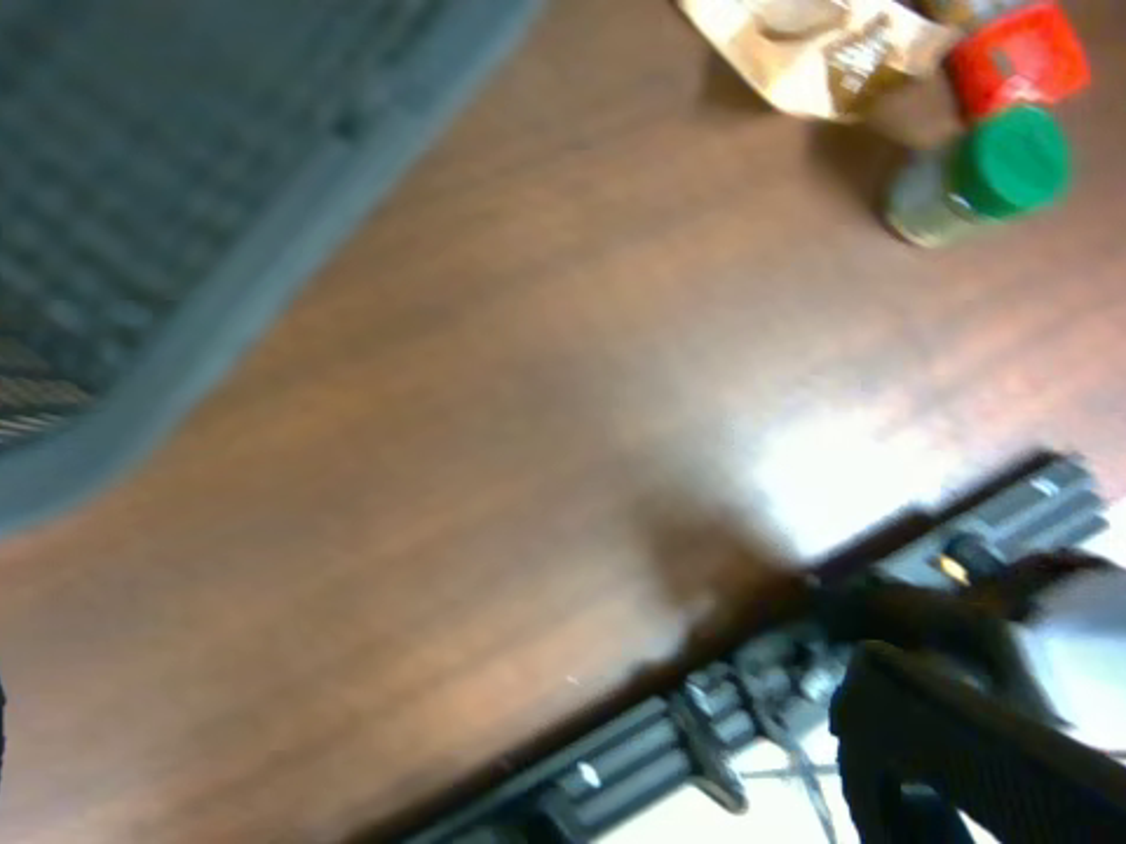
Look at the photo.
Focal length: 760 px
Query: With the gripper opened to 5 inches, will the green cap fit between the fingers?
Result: yes
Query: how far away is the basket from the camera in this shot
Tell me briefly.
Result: Depth: 16.5 inches.
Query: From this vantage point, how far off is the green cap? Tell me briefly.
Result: About 18.1 inches from the camera.
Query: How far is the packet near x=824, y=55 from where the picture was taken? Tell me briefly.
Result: About 19.0 inches from the camera.
